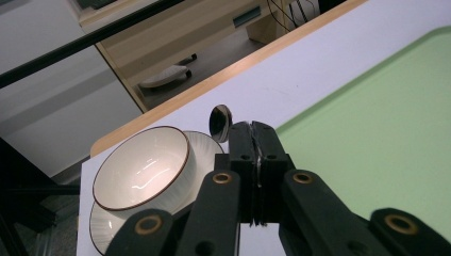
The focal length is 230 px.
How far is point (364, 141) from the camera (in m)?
0.26
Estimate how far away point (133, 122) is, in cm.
50.0
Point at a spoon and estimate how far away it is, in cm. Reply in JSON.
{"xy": [220, 123], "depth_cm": 21.0}
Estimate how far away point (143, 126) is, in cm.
47.3
